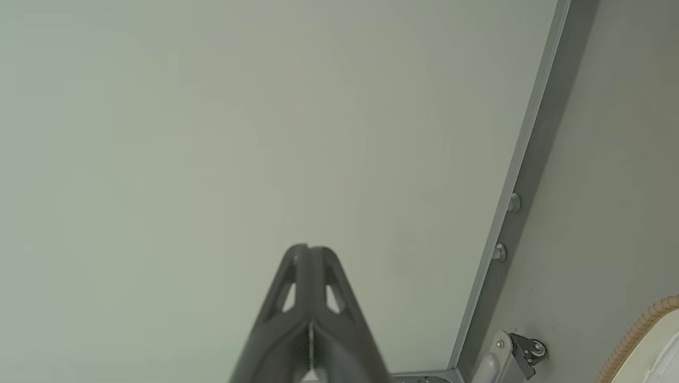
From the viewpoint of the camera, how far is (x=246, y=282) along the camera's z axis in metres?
0.74

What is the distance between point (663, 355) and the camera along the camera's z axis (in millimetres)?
406

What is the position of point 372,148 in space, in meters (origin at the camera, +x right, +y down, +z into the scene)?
(0.051, -0.065, 0.670)

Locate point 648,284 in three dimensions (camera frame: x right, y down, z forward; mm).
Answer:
(392, 119, 555)

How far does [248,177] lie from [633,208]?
537 mm

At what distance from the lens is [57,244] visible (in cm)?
63.1

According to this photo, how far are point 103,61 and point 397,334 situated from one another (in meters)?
0.72

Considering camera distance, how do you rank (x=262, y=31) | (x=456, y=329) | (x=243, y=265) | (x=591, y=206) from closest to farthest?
(x=262, y=31), (x=591, y=206), (x=243, y=265), (x=456, y=329)

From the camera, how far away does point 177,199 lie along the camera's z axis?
2.119 ft

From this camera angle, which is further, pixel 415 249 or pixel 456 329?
pixel 456 329

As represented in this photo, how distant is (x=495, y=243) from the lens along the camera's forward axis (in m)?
0.79

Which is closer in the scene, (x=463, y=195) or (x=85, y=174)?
(x=85, y=174)

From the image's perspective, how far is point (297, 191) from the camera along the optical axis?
0.68 meters

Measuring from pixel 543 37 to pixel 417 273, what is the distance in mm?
430

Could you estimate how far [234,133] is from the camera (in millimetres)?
621

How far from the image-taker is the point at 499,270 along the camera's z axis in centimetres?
88.7

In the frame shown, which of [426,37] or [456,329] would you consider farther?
[456,329]

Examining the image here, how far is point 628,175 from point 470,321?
425 millimetres

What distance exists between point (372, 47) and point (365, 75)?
39 mm

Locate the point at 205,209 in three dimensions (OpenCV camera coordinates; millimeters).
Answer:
(-218, 29, 663)

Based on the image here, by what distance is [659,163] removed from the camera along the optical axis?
1.796 feet

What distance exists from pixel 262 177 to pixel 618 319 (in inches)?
21.54

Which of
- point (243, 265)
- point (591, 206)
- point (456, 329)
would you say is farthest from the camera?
point (456, 329)
